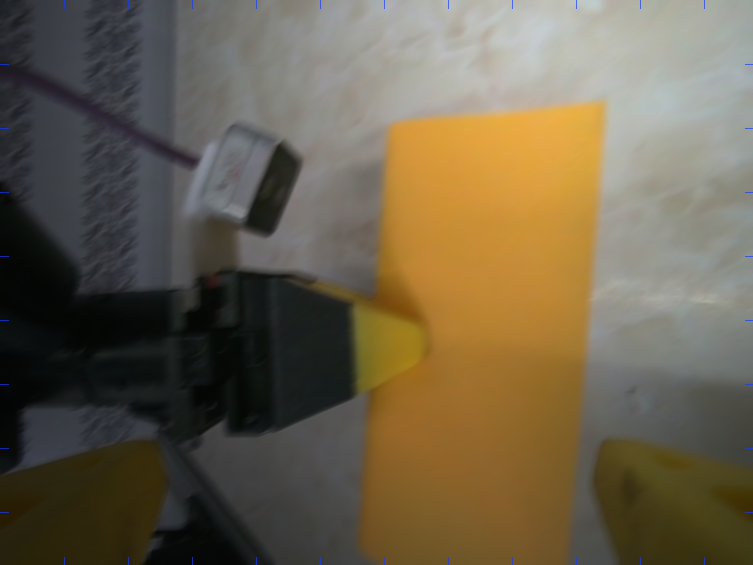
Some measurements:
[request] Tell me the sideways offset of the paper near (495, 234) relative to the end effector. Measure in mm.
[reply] 52 right
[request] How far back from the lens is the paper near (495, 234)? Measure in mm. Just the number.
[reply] 201
